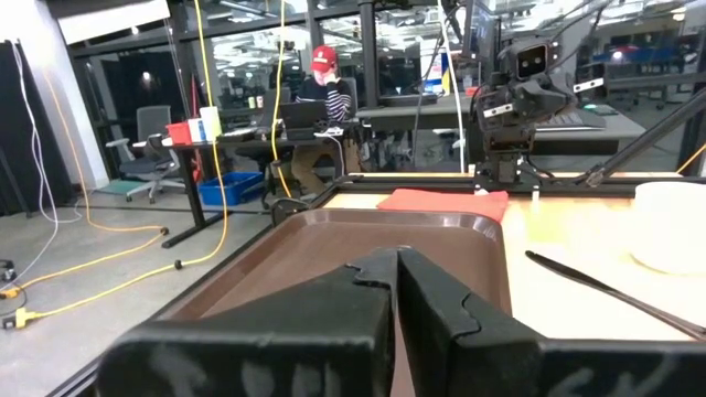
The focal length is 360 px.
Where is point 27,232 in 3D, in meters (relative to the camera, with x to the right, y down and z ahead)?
(-2.718, 0.252, 2.918)

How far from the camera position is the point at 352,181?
84.3cm

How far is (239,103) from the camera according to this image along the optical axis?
11.522ft

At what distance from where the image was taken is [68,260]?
237.5 cm

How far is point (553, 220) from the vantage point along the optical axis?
0.578 meters

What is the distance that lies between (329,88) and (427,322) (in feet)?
7.845

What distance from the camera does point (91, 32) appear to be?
3454mm

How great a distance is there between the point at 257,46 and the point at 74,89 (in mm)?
1954

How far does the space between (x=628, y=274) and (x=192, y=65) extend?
3750 mm

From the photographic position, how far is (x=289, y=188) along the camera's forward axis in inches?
110.49

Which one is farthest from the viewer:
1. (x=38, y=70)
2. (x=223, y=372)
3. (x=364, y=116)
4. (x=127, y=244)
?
(x=38, y=70)

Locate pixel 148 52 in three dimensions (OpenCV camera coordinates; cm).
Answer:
(-202.4, -145.4, 344.5)

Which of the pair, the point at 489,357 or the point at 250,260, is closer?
the point at 489,357

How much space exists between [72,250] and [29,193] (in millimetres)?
1222

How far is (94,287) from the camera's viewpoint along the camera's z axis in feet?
6.696

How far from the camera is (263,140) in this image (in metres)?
2.011

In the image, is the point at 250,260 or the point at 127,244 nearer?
the point at 250,260

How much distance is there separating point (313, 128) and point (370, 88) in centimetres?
95.9

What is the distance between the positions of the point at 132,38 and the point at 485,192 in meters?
3.985

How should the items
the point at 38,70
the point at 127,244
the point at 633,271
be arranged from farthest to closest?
the point at 38,70, the point at 127,244, the point at 633,271

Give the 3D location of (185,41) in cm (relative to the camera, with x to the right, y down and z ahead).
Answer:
(-160.3, -150.9, 333.4)

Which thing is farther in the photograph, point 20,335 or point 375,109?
point 20,335

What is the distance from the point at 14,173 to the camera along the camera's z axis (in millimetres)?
3103
